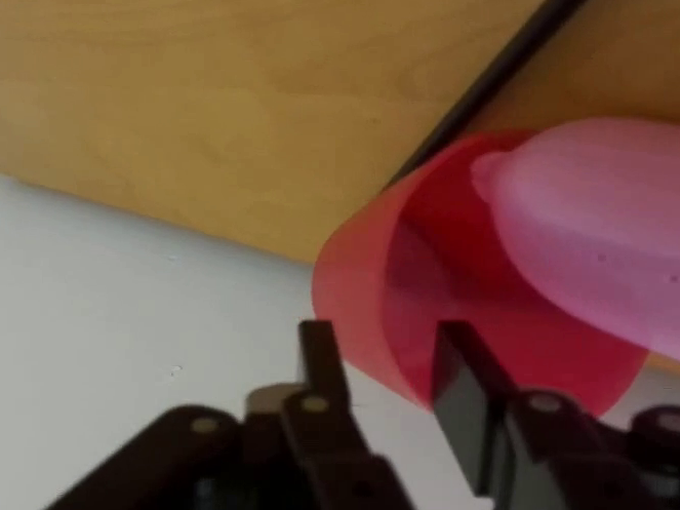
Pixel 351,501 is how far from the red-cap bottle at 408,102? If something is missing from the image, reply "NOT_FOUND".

NOT_FOUND

Out of pixel 506,195 and pixel 48,31, which is closer in?

Going with pixel 506,195.

Depth to the thin black rod-like utensil, please. If something is missing from the image, reply "NOT_FOUND".

The depth is 19 centimetres.

